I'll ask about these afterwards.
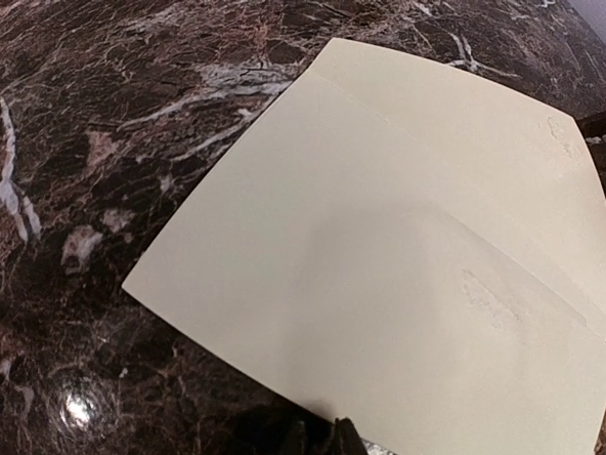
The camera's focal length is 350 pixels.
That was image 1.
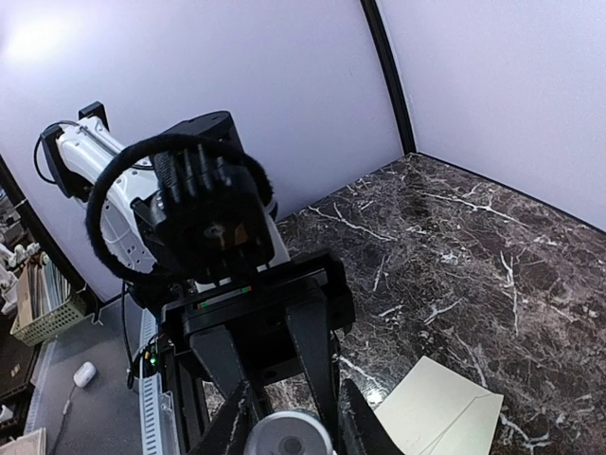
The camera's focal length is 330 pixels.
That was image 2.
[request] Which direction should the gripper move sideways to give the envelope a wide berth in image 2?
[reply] Left
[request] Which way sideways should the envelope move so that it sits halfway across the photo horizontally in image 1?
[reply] Left
